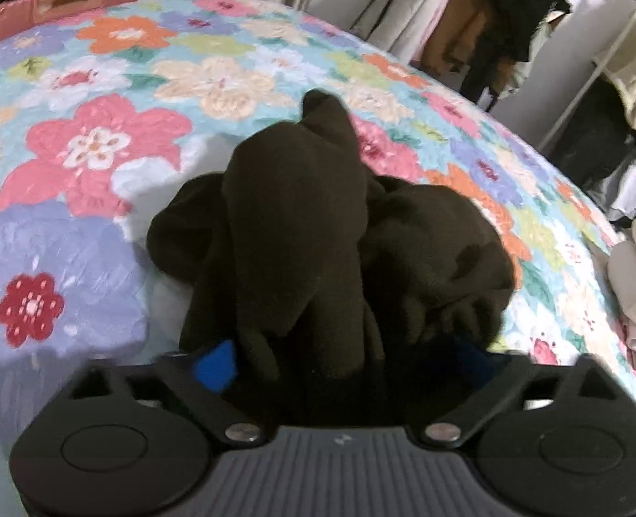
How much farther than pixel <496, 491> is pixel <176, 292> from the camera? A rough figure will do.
5 inches

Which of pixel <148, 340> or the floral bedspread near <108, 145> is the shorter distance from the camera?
pixel <148, 340>

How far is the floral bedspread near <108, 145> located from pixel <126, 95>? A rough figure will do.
3 inches

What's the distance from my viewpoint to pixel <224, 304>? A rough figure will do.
6 inches

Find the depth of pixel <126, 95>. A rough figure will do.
11 inches

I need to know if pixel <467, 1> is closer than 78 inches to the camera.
yep

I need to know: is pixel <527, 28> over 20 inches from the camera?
yep

